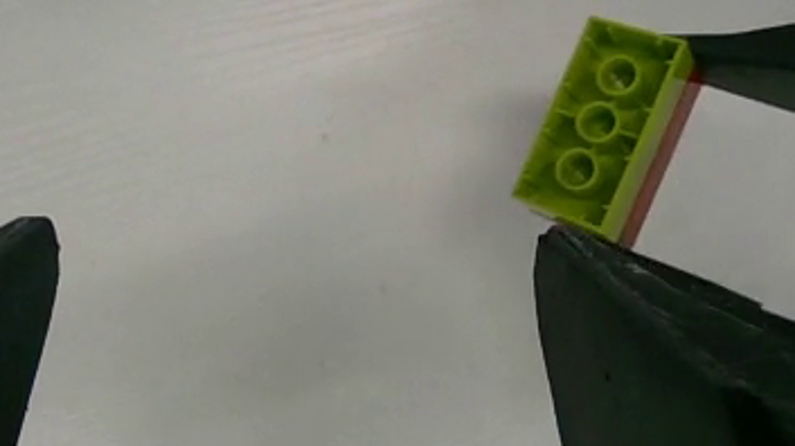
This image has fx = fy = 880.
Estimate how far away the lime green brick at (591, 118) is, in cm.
26.7
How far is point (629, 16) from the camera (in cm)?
40.1
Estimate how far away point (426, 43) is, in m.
0.365
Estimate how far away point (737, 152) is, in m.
0.427
